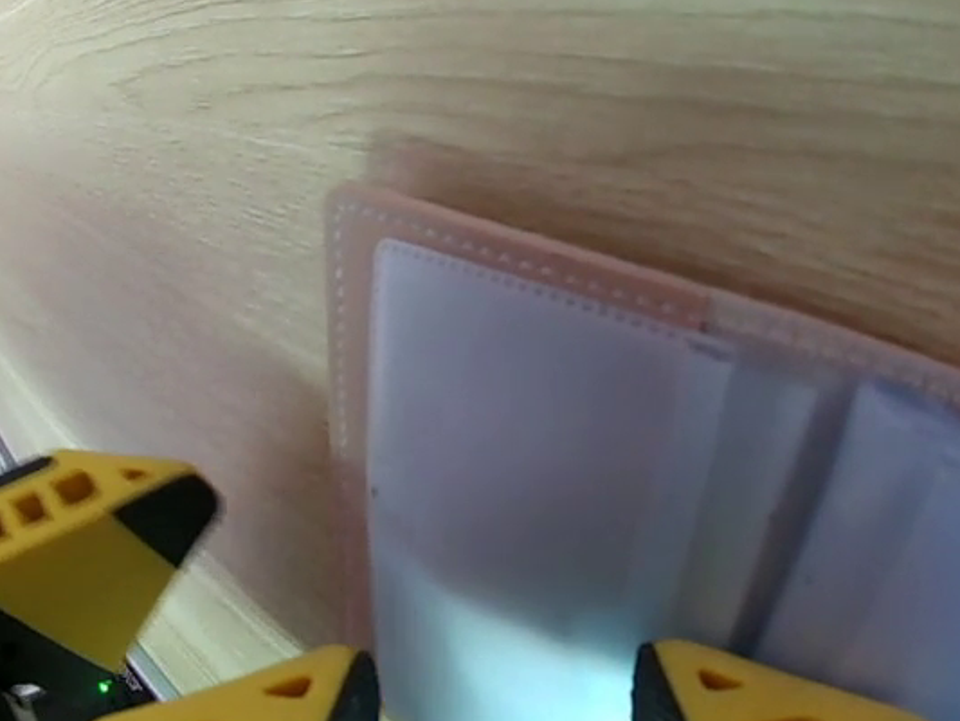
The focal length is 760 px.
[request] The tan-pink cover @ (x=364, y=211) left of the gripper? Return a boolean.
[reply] True
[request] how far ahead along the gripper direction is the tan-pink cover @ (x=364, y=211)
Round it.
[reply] About 5 cm, forward only.
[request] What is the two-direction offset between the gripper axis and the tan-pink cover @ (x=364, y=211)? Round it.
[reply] The gripper should go 2 cm left and 4 cm up.
